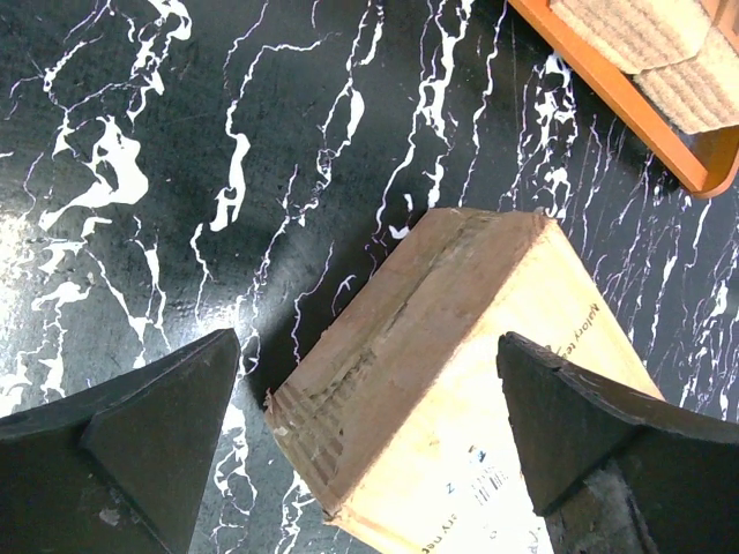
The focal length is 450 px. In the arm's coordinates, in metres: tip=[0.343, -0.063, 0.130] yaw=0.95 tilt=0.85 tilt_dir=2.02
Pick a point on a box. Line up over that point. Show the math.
Box: at (388, 418)
Going straight down, the gripper lands at: (263, 287)
Offset right in the picture ≈ 0.026 m
Offset up in the picture ≈ -0.045 m
Picture right, in the arm's axes = (cos(yaw), sin(yaw)) = (cos(0.95), sin(0.95)) = (0.582, 0.813)
Picture up, in the arm's axes = (-sin(yaw), cos(yaw)) = (-0.813, 0.582)
Move = offset right · picture right + offset up · picture up = 0.026 · (0.582, 0.813) + (-0.045) · (-0.813, 0.582) = (0.052, -0.005) m
New position = tip + move = (0.343, -0.063) + (0.052, -0.005) = (0.395, -0.068) m
Length of the move = √(0.052² + (-0.005)²) = 0.052 m
Already lined up (within 0.02 m)? 0.052 ≥ 0.02, so no
